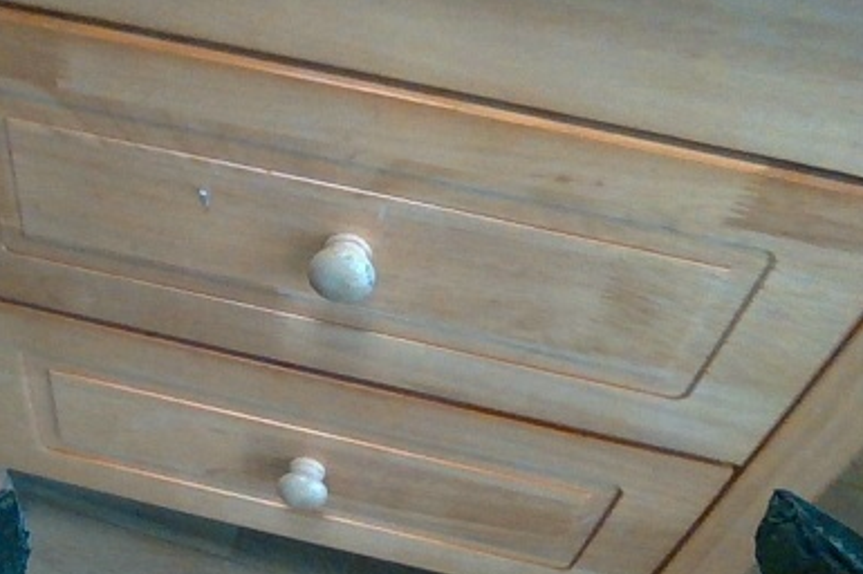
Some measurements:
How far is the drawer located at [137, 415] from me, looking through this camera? 45.2cm
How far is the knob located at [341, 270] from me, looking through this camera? 32.8cm
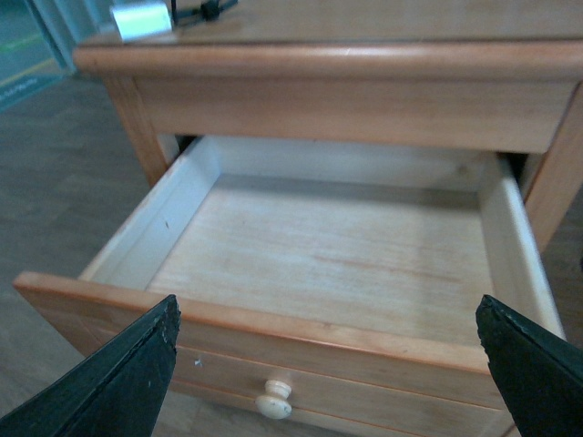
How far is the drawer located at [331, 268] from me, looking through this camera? 37.2cm
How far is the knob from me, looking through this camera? 23.5cm
